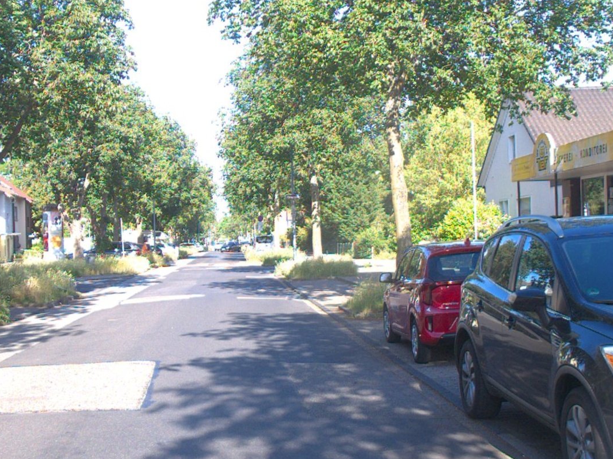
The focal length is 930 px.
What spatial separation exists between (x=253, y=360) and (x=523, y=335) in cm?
576

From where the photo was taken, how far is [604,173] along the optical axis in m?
28.5

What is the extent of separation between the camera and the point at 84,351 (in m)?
13.3

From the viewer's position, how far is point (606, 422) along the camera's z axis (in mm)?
5482

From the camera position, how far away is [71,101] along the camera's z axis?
26.2 metres

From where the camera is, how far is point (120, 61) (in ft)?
83.2

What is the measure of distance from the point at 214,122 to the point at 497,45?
20.9 metres

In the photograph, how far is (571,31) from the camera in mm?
20986

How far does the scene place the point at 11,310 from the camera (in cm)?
2021

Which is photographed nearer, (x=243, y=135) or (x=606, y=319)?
(x=606, y=319)

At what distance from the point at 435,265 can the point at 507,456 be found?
530 centimetres

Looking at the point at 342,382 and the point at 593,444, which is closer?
the point at 593,444

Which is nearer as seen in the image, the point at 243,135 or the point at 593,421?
the point at 593,421

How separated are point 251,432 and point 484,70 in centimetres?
1258

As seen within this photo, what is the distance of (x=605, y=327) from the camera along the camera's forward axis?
229 inches

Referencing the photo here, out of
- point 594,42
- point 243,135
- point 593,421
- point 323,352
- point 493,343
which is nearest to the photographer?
point 593,421

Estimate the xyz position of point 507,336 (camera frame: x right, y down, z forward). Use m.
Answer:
(1.57, 0.80, 7.41)

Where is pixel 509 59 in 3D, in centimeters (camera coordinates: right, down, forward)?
(442, -355, 2074)

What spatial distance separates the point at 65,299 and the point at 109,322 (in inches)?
366

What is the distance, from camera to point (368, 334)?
15716 millimetres

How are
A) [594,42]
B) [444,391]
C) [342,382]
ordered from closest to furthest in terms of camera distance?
1. [444,391]
2. [342,382]
3. [594,42]

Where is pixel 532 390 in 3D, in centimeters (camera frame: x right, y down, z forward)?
(160, 110, 675)

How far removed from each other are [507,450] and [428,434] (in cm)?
70
